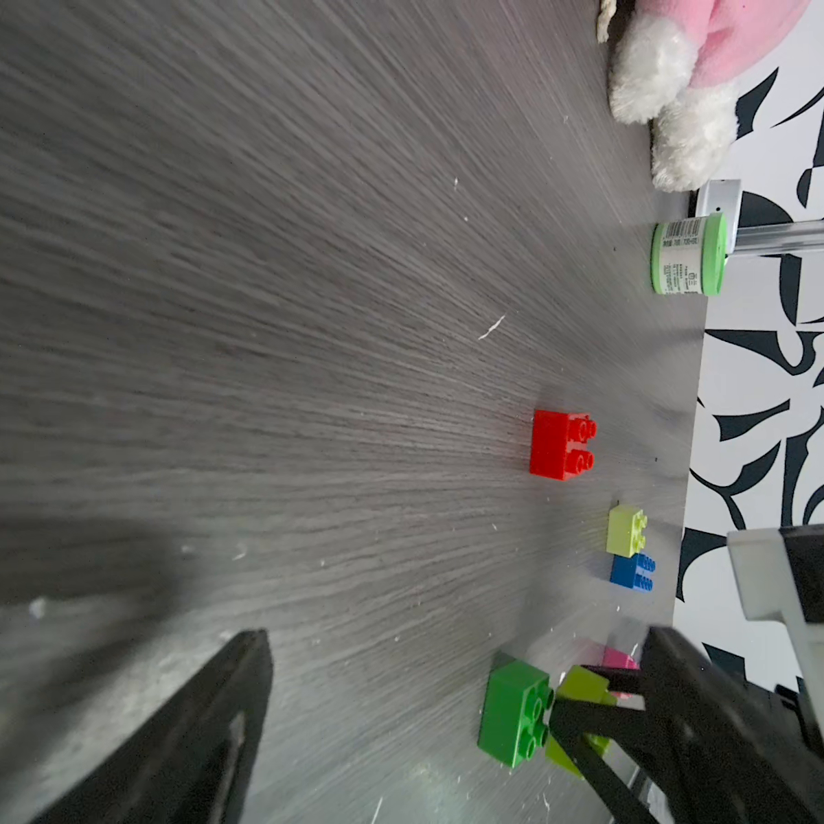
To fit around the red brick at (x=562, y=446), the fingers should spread 31 millimeters.
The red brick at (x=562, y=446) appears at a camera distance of 231 millimeters.
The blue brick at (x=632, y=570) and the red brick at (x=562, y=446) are 211 millimeters apart.
